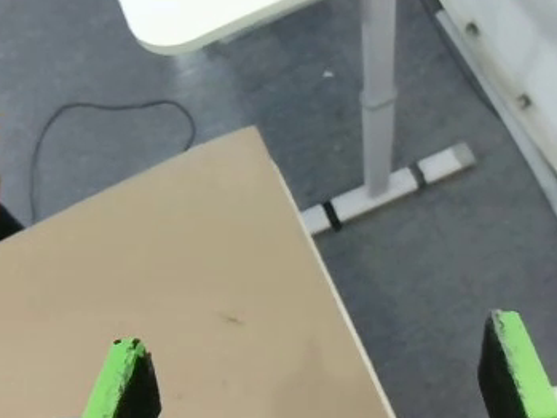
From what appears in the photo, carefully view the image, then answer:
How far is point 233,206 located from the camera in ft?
1.47

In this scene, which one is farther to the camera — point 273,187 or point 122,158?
point 122,158

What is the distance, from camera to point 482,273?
4.292 feet

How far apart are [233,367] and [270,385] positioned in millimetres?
29

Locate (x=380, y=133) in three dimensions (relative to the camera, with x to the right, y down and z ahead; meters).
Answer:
(0.207, -0.153, 1.146)

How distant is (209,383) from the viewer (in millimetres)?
389

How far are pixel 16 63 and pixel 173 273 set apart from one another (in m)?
1.68

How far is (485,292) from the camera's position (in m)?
1.29

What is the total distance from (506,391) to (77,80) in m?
1.81

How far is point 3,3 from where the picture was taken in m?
1.93

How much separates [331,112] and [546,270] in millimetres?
708

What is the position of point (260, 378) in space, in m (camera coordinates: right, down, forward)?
(-0.012, 0.118, 0.388)

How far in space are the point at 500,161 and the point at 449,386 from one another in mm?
595

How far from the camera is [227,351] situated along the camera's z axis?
39.8 cm

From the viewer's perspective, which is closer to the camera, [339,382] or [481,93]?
[339,382]

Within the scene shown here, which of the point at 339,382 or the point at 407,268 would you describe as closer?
the point at 339,382

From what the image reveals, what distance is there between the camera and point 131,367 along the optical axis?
113 mm

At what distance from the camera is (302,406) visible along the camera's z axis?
1.231 ft

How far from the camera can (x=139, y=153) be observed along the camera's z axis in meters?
1.57

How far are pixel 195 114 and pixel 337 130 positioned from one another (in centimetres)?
40.3

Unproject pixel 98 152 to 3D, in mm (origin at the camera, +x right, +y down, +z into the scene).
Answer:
(-515, -162, 1584)
